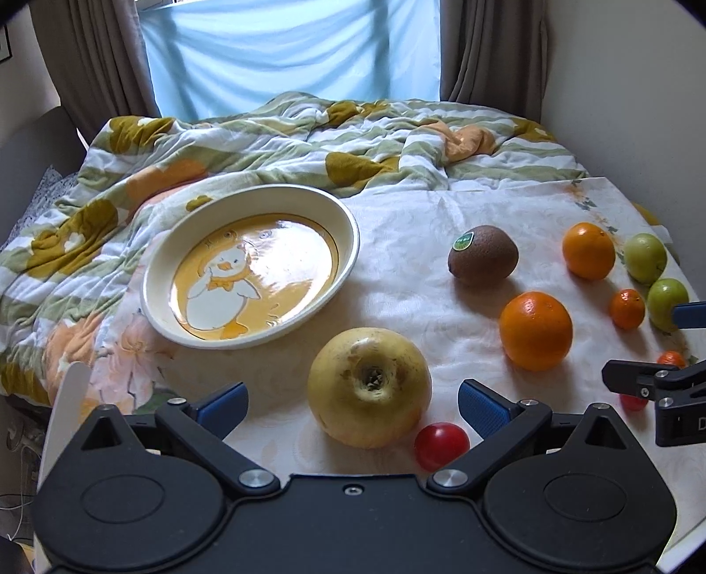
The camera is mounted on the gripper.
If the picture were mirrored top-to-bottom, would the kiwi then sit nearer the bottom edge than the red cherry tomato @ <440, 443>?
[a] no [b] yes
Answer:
b
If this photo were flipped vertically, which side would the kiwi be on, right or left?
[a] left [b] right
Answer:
b
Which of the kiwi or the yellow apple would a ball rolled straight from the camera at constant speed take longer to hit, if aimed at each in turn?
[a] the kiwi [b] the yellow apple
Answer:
a
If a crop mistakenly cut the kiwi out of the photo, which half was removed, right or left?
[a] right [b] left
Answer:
a
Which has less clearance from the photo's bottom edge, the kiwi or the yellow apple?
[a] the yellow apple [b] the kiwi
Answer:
a
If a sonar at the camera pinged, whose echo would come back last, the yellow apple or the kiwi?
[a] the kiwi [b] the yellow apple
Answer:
a
